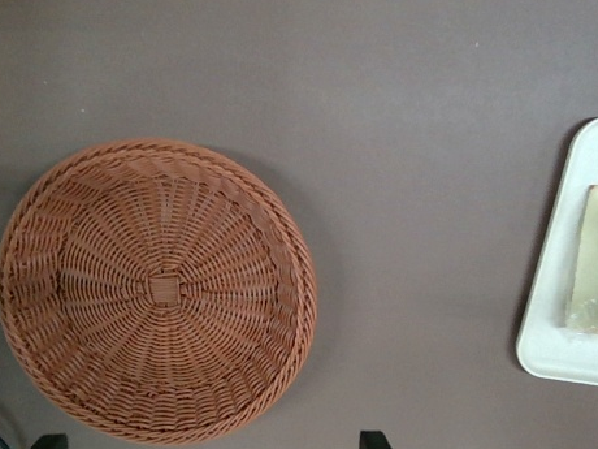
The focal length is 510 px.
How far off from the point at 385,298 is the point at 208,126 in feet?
0.796

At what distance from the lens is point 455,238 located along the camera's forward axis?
501 millimetres

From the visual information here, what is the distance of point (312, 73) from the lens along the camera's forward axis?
18.50 inches

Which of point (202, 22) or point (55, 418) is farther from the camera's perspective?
point (55, 418)

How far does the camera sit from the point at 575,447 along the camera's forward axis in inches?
21.43

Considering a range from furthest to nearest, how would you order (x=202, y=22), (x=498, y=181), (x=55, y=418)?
(x=55, y=418) → (x=498, y=181) → (x=202, y=22)

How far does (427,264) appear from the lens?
505 mm

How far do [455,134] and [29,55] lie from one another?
0.406 meters

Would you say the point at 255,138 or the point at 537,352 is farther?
the point at 537,352

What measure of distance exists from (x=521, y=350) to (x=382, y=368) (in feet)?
0.468

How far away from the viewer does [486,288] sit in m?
0.511

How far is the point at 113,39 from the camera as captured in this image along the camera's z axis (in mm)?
462

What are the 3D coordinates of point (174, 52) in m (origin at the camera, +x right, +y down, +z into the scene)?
(-0.115, -0.158, 0.465)

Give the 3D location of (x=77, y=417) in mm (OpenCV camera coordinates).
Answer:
(-212, 184, 470)

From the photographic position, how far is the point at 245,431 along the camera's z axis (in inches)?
21.11

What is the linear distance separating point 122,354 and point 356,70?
1.183 ft

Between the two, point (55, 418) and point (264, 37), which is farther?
point (55, 418)

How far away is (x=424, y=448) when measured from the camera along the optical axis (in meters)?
0.543

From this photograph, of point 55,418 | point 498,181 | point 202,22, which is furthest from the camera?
point 55,418

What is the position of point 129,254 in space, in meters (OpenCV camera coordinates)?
(-0.165, 0.029, 0.486)

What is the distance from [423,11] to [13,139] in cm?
40.2

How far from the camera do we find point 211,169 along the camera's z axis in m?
0.434

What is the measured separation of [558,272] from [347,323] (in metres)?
0.216
